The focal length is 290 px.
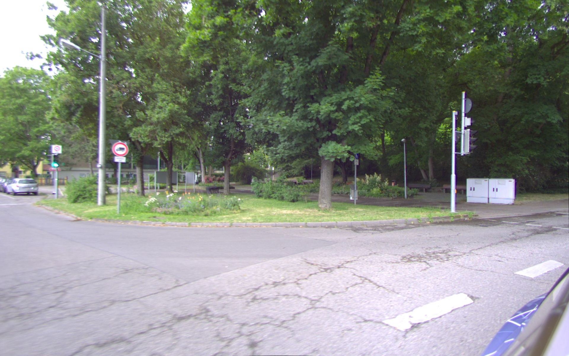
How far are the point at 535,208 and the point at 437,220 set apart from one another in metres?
7.07

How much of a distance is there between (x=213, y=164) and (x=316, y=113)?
13.3 m

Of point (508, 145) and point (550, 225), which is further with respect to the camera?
point (508, 145)

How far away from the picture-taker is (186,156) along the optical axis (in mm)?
41125

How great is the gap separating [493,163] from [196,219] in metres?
19.8

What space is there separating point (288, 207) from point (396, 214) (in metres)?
5.12

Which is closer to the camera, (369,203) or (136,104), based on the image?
(369,203)

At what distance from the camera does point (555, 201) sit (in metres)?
16.1

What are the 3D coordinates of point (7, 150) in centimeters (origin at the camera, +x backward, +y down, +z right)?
(-4183, -323, -3887)

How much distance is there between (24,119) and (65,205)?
1465 inches

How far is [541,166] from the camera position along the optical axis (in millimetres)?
20221

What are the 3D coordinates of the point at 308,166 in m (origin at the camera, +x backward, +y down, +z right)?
(-52.27, -1.34, 4.90)

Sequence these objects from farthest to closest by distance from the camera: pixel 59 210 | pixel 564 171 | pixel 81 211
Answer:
pixel 564 171, pixel 59 210, pixel 81 211

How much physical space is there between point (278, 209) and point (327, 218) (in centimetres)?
375

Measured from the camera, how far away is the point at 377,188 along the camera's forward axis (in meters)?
22.3

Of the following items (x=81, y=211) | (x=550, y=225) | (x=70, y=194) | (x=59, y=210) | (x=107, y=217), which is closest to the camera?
(x=550, y=225)

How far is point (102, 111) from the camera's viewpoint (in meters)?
20.3

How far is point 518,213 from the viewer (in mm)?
12097

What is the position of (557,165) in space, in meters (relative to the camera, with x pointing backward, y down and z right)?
(-22.95, -0.65, 21.57)

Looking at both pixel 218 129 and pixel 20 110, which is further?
pixel 20 110

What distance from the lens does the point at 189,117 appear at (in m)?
20.0

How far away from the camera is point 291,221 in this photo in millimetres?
9822

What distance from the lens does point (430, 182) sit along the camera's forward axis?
29.2m
